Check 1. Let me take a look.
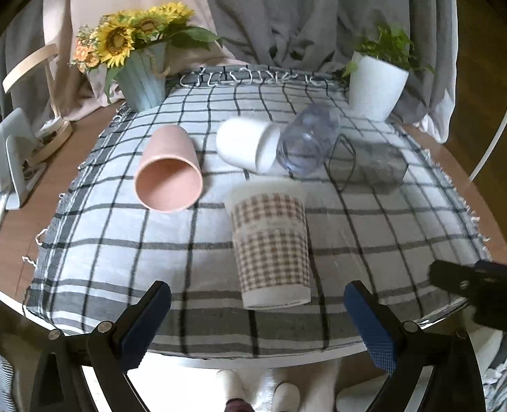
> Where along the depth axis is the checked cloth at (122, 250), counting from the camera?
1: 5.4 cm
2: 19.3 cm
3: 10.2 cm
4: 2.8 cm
2
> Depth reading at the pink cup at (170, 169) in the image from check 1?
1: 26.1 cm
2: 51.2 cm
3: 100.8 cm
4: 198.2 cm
1
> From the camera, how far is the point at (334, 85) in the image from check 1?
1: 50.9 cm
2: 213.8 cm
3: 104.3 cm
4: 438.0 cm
1
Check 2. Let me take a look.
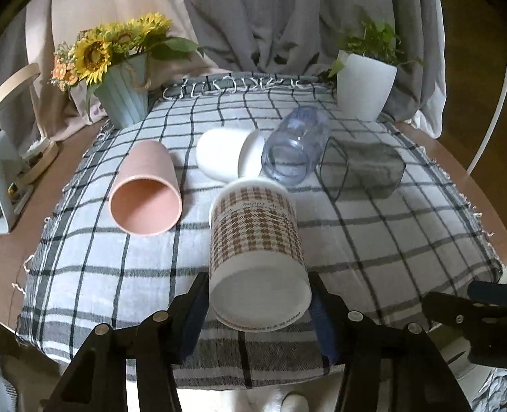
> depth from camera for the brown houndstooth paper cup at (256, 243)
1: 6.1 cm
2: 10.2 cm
2
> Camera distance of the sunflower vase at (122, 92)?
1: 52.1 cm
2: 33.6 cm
2
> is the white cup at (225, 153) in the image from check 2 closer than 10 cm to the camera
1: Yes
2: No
2
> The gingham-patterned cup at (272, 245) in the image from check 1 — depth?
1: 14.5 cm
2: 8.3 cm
1
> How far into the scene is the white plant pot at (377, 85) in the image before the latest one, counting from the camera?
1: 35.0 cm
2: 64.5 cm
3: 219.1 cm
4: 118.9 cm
1
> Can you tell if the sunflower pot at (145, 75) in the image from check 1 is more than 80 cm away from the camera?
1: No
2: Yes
1
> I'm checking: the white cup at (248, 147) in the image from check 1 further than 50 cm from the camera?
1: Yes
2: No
2
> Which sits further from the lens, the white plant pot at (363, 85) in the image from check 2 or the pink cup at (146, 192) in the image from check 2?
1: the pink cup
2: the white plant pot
2
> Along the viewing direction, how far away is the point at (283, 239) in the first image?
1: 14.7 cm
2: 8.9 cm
1
